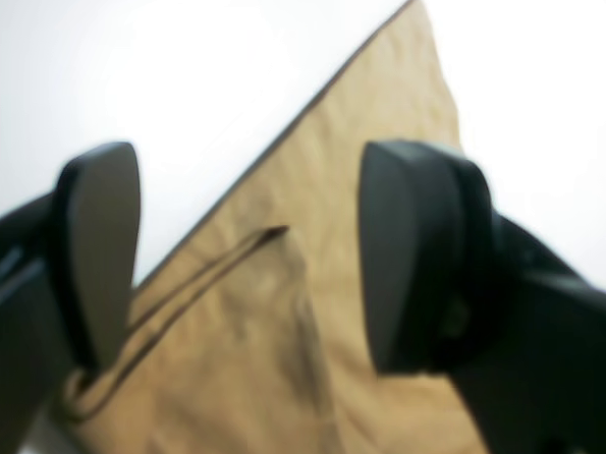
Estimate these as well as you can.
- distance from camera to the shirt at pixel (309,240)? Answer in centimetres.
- Roughly 27.9 centimetres.
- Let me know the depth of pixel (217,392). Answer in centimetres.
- It's roughly 24.2 centimetres from the lens.
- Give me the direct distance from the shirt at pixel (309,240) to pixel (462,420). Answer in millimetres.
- Somewhere around 195 millimetres.
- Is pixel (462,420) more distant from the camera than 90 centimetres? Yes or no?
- No
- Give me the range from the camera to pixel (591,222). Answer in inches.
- Around 21.3 inches.
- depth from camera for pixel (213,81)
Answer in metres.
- About 0.237 metres from the camera.
